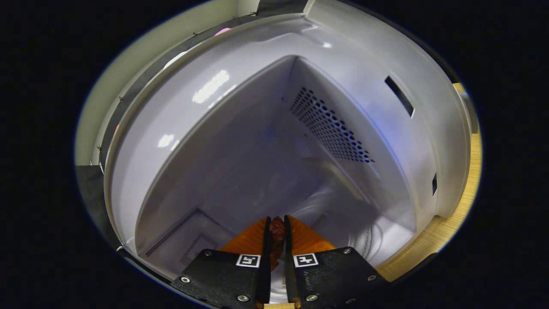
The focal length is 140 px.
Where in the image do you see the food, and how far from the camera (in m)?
(278, 229), 0.101 m

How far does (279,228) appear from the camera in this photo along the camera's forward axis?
4.04 inches

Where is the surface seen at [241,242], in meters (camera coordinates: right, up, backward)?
(-0.025, -0.071, -0.081)

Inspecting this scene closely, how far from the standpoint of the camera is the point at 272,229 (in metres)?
0.10

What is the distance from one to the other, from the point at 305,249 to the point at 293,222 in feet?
0.14

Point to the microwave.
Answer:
(265, 128)

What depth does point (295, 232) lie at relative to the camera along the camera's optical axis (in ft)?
0.32

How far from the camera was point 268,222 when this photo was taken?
0.378 feet

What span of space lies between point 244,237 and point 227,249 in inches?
0.84

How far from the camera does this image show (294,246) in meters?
0.08

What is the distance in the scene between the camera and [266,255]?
0.216 feet

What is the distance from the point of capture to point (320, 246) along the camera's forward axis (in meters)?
0.07

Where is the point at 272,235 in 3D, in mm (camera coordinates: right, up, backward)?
(-2, -71, -94)

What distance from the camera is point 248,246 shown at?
0.249 feet
